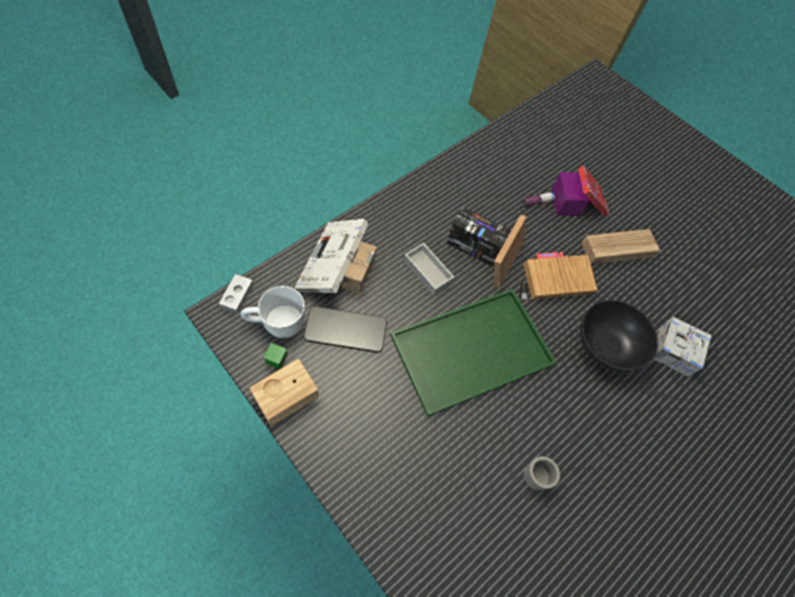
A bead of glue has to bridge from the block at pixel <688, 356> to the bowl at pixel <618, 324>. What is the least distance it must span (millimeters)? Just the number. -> 15
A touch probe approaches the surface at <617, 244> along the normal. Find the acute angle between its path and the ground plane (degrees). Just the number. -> 90
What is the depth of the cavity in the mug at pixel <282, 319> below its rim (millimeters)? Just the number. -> 60
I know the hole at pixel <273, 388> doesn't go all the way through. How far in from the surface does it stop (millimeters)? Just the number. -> 8
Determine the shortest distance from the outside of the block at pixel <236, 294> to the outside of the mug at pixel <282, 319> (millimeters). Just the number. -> 22
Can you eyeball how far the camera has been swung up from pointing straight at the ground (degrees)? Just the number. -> 28
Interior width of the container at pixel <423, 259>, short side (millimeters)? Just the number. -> 41
